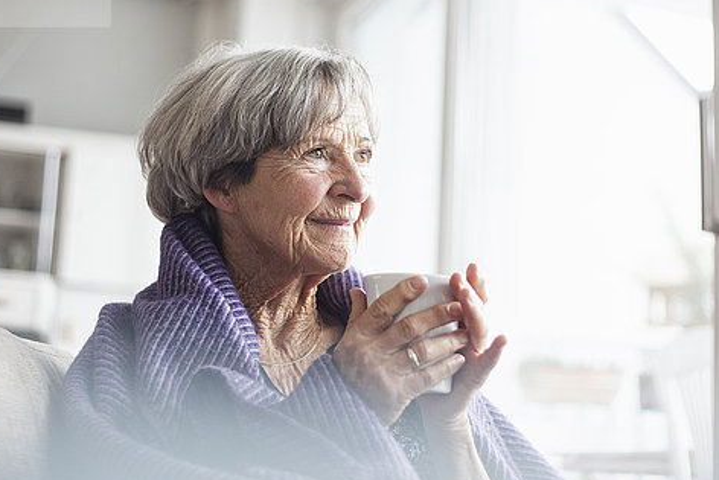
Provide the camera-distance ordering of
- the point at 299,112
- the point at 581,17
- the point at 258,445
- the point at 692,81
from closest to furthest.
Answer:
the point at 258,445 → the point at 299,112 → the point at 692,81 → the point at 581,17

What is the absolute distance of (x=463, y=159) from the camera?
3.20 meters

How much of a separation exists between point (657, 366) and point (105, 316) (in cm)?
185

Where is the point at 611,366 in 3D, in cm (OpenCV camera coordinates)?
(102, 51, 401)

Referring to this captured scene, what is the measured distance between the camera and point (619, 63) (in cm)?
390

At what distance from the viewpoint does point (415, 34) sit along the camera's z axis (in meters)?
4.13

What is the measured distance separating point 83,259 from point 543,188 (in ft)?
6.89

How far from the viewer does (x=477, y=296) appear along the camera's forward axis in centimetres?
98

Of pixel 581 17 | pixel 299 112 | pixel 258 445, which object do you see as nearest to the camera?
pixel 258 445

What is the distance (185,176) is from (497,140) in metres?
2.01

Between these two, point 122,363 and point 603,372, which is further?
point 603,372

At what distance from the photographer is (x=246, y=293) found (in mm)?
1167

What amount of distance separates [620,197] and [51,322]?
2.53m

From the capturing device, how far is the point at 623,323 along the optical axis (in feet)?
13.9

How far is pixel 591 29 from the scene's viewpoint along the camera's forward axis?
390 centimetres

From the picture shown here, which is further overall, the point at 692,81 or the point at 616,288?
the point at 616,288

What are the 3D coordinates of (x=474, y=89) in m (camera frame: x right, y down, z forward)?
(0.37, -0.49, 3.19)

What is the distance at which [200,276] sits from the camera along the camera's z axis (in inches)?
40.5

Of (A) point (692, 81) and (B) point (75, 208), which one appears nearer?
(A) point (692, 81)

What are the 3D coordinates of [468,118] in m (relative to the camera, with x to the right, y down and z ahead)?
(0.36, -0.40, 3.21)

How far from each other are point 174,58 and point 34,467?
178 inches

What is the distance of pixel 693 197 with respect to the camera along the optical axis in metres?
3.44

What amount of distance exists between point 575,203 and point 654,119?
502 millimetres
